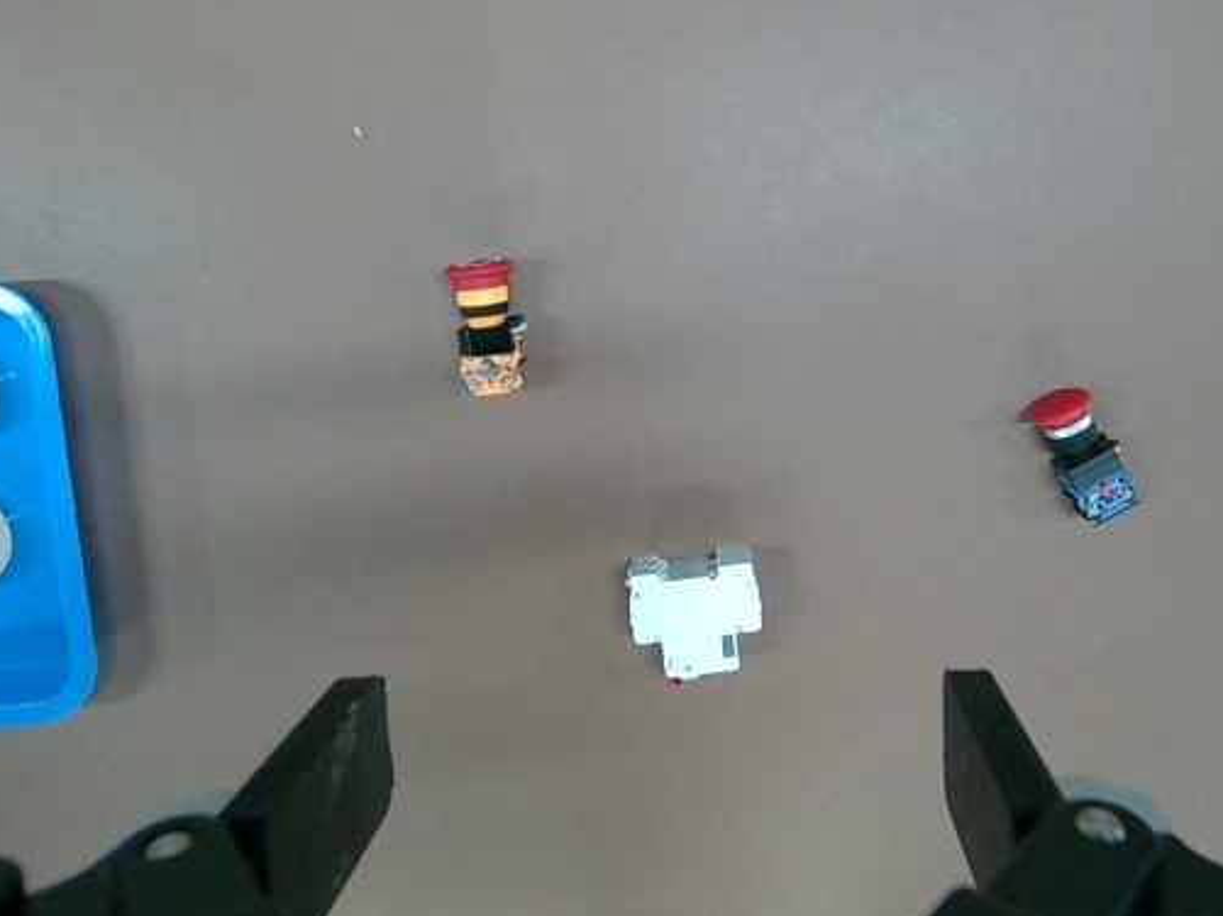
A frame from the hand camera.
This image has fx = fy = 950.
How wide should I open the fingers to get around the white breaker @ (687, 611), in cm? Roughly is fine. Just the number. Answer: 8
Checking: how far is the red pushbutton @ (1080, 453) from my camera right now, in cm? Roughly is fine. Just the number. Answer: 57
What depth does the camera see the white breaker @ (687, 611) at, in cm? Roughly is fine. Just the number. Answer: 56
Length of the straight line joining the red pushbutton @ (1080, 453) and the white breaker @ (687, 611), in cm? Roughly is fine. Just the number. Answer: 25
